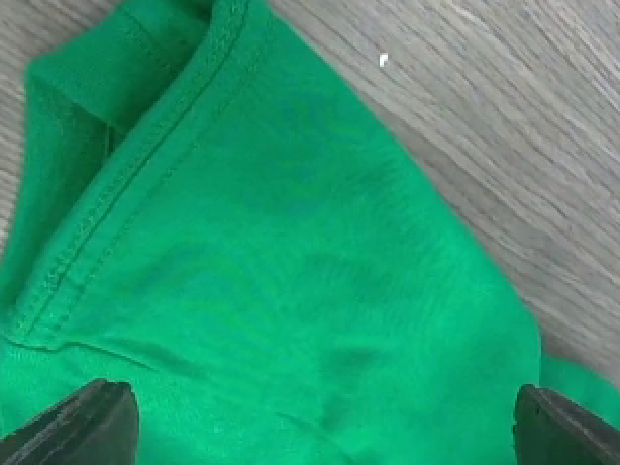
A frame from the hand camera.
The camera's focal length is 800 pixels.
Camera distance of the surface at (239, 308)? 19.0 cm.
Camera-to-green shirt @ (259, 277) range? 18.8 cm.
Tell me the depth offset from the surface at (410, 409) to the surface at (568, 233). 3.3 cm.
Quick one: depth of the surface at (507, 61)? 21.5 cm.
